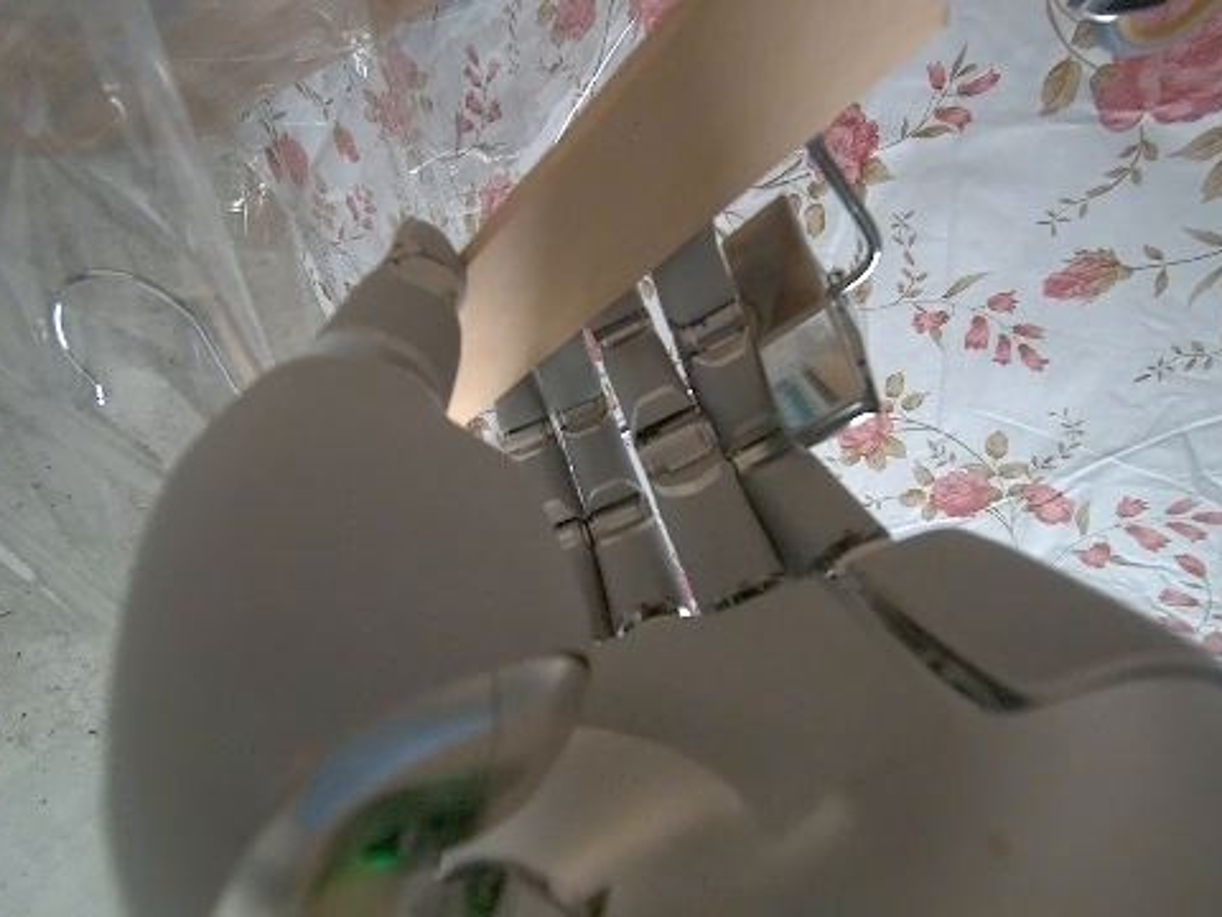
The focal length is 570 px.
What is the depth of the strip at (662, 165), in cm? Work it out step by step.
Physical size ≈ 3.1 cm
Edge pixels: (600, 89), (709, 221)
Size in pixels = √((709 − 600)² + (221 − 89)²) = 171 px
Depth = focal length × physical size / size in pixels = 570 × 3.1 / 171 = 10.3 cm
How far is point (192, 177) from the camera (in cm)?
91.8
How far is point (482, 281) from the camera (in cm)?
12.0
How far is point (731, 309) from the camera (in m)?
0.12
